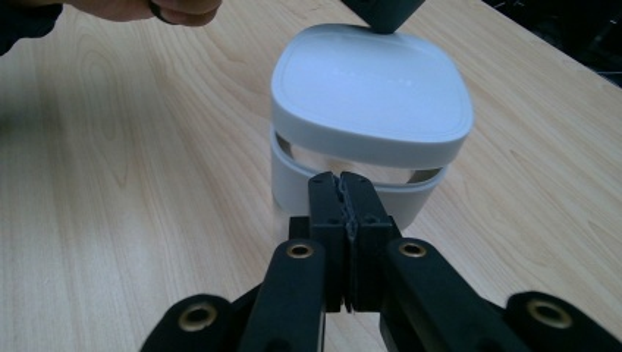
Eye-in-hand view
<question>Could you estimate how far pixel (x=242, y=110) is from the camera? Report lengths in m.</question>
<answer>The depth is 0.278 meters.</answer>
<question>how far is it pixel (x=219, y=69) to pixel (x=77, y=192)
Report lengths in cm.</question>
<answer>About 16.2 centimeters, straight-line.</answer>
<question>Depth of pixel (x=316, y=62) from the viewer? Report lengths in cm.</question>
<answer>That's 13.3 centimeters.</answer>
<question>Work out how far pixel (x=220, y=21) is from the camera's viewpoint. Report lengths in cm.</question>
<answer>35.6 centimeters, roughly.</answer>
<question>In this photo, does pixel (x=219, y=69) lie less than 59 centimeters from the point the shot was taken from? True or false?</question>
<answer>True</answer>
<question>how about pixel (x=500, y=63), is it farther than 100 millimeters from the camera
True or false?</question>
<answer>True</answer>
